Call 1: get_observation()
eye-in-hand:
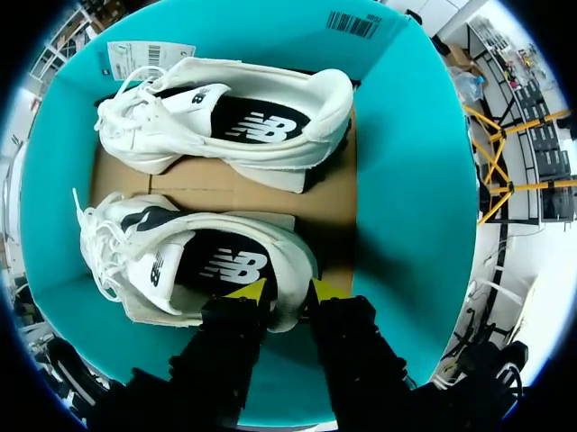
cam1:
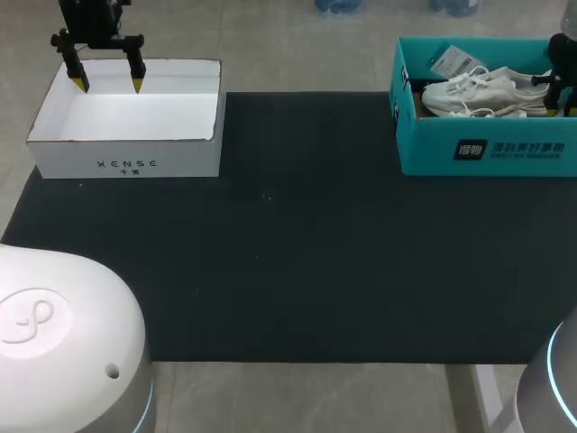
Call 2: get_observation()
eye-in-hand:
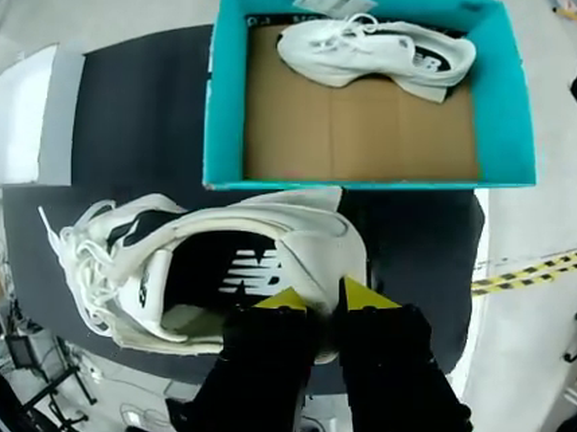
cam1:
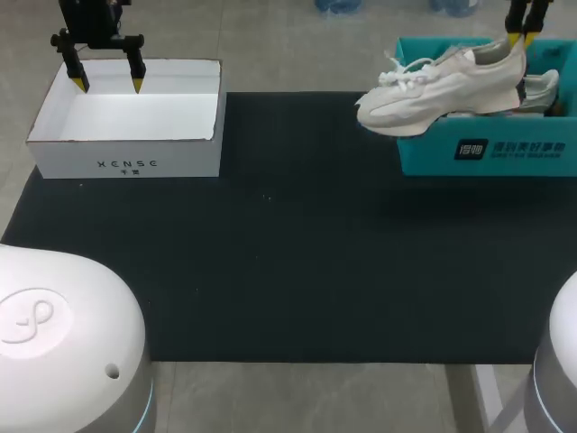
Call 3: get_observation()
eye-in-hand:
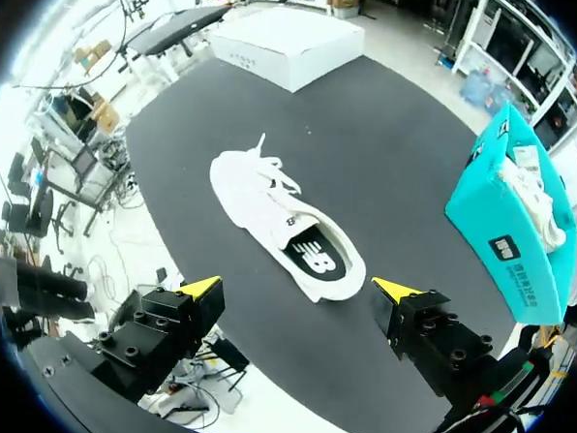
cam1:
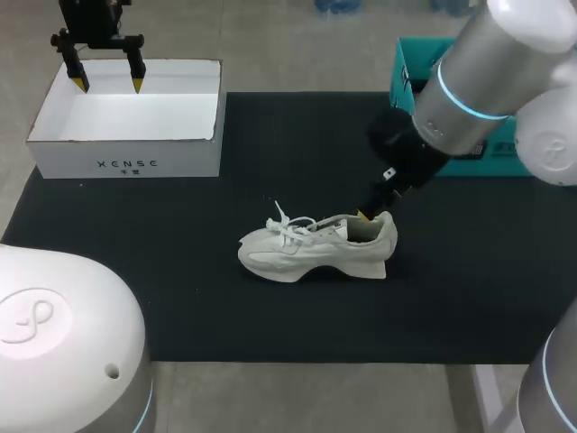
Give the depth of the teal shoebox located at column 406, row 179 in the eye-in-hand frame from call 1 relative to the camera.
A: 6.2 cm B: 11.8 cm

B

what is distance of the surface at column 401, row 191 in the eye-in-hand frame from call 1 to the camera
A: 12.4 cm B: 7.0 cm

A

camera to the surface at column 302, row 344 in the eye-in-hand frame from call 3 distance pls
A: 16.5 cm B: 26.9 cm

B

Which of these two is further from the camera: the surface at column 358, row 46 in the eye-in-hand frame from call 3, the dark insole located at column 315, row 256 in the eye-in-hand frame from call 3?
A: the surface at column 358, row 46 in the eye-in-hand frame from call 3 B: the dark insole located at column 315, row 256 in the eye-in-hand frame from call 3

A

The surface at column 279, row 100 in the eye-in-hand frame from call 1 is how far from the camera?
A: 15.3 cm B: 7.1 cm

A

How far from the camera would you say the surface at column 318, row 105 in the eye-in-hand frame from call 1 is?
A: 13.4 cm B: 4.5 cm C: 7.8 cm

A

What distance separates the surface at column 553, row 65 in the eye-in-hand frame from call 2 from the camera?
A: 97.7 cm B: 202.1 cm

A

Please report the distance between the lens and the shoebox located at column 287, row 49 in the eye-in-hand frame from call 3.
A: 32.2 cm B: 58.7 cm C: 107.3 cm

A

